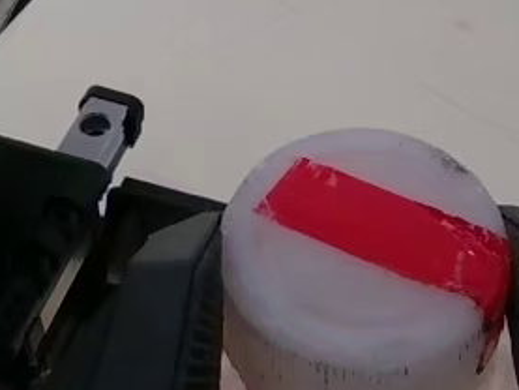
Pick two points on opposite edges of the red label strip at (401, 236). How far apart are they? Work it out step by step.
True span ≈ 3.1 cm
Endpoints: (289, 168), (505, 300)
Span in the image = √((505 − 289)² + (300 − 168)²) = 253 px
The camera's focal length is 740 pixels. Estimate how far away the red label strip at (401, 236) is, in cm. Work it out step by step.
Distance = focal length × true span ÷ span in the image = 740 × 3.1 ÷ 253 = 9.1 cm
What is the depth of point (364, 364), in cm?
8.2
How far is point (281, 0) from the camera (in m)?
0.41
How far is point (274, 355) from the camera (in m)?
0.09
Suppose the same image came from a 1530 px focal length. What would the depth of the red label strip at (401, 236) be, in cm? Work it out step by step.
Distance = focal length × true span ÷ span in the image = 1530 × 3.1 ÷ 253 = 18.7 cm
